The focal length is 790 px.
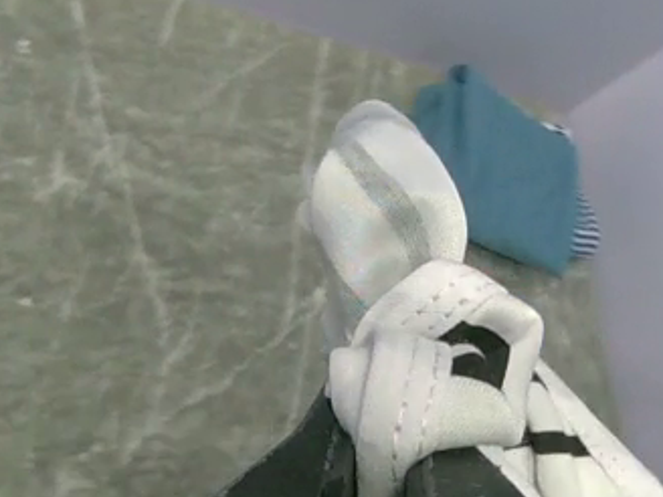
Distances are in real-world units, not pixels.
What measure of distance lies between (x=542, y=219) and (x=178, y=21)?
1.300ft

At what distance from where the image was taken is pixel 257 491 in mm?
89

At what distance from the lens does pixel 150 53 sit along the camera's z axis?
68.2 cm

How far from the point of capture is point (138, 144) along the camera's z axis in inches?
25.36

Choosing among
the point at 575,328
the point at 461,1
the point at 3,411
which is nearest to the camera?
the point at 3,411

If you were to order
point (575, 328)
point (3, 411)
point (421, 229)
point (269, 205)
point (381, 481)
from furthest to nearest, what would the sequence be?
point (575, 328), point (269, 205), point (3, 411), point (421, 229), point (381, 481)

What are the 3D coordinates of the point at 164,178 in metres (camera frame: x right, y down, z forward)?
(-0.129, -0.054, 0.646)

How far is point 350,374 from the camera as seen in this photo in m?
0.112

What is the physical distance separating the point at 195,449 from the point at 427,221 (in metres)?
0.482

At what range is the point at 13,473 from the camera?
511mm

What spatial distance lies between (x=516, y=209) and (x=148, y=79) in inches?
14.43

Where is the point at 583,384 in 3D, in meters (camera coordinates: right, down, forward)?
(0.274, 0.148, 0.829)

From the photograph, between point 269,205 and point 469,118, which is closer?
point 269,205

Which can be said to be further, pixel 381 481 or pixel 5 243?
pixel 5 243

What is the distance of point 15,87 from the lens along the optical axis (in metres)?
0.607

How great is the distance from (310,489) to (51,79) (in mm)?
594

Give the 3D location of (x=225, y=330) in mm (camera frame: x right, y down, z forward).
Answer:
(-81, 64, 625)

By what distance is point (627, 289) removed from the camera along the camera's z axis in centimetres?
87.4

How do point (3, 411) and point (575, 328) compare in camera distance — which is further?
point (575, 328)

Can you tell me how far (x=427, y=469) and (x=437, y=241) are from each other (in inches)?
1.85

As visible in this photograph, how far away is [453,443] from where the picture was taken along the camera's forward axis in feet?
0.332

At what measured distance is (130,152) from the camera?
2.092ft

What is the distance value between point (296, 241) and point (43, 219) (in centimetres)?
20.3
